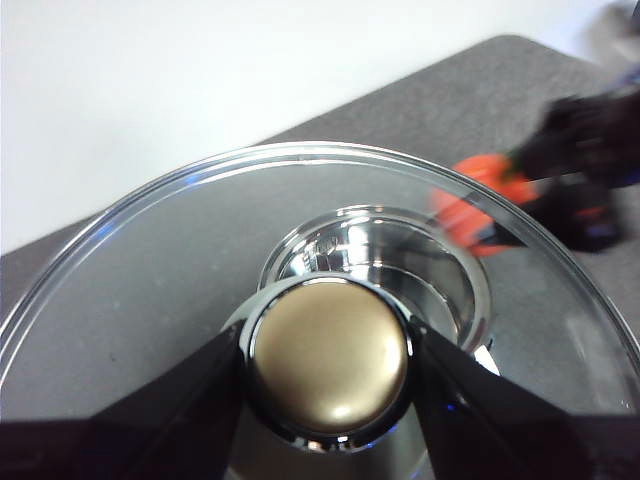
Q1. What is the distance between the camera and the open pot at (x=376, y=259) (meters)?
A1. 0.495 m

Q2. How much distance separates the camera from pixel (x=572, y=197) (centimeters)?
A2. 31.2 cm

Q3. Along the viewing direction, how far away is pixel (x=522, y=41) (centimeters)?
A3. 109.3 cm

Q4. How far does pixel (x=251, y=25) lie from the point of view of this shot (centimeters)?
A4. 73.2 cm

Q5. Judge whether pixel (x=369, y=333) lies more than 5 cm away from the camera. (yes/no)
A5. Yes

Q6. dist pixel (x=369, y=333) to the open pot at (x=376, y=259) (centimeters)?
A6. 39.3 cm

